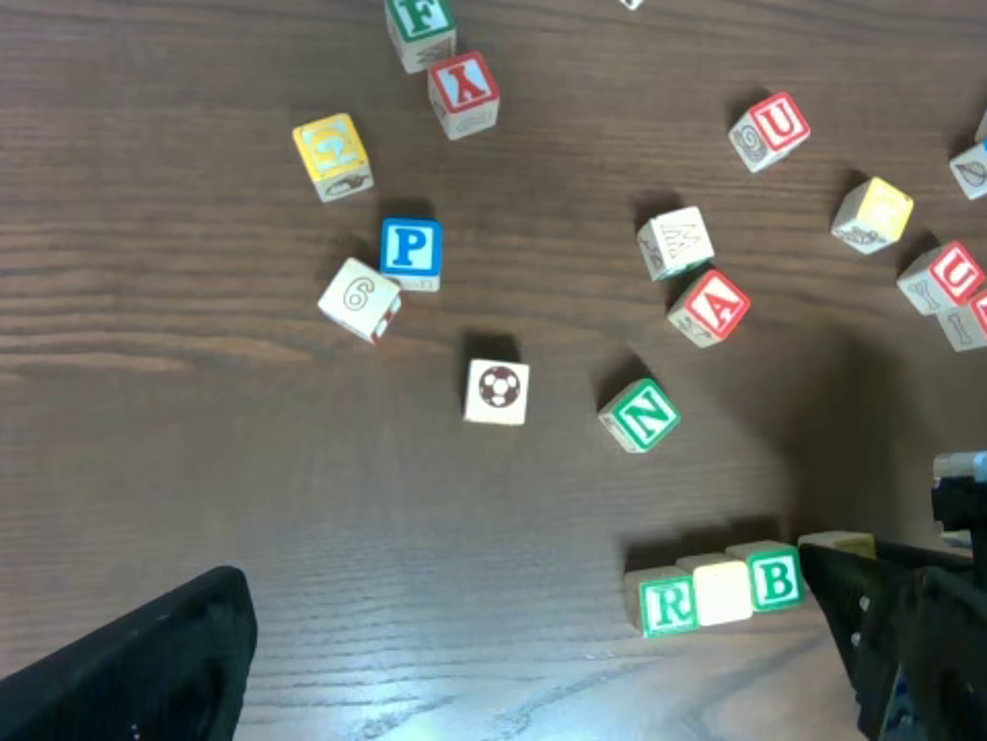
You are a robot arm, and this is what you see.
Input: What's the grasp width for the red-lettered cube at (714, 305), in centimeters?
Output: 3.3
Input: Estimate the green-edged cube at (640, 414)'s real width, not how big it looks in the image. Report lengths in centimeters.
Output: 3.4
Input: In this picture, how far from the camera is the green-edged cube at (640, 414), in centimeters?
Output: 35.3
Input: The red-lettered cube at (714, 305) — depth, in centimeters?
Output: 36.7
